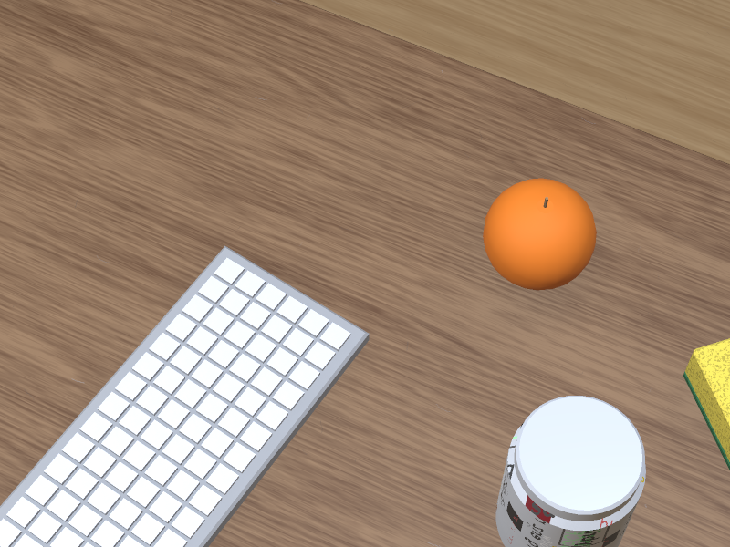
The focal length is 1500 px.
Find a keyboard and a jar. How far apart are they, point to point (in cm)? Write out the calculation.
Keyboard: at (187, 417), depth ≈ 104.2 cm
Jar: at (571, 476), depth ≈ 91.2 cm
Gap across the image ≈ 25.0 cm
Depth gap = 104.2 - 91.2 = 13.0 cm
Total distance = √(gap across the image² + depth gap²) = √(25.0² + 13.0²) = 28.2 cm
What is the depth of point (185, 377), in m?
1.058
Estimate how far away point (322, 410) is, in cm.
106.1
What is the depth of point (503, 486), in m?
0.965
